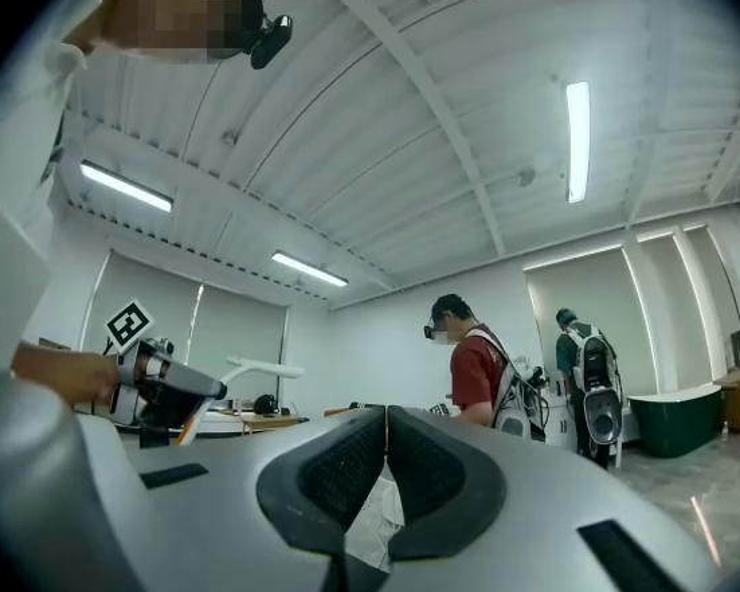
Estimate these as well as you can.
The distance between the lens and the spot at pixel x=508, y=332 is 2.38 m.
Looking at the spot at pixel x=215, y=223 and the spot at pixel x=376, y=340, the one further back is the spot at pixel x=376, y=340.
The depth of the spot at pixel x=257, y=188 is 1.89 m.
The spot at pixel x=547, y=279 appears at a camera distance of 2.26 m.
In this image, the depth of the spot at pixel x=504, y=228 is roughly 2.29 m.
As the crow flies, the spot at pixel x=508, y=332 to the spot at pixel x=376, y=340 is 2.29 m.
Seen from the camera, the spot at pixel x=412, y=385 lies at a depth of 3.04 m.
